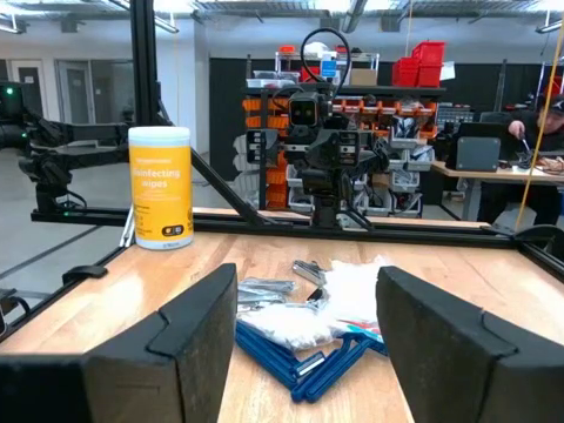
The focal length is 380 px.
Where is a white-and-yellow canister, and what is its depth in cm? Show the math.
Position in the image: (160, 142)
Edge pixels: (158, 127), (163, 249)
Apparent size = sqrt((163 - 158)^2 + (249 - 127)^2) = 122 px
Real size ≈ 21.5 cm
Depth = focal length * real size / apparent size = 380 * 21.5 / 122 = 67.0 cm
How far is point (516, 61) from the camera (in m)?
4.749
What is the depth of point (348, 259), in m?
0.670
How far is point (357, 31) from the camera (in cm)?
502.2
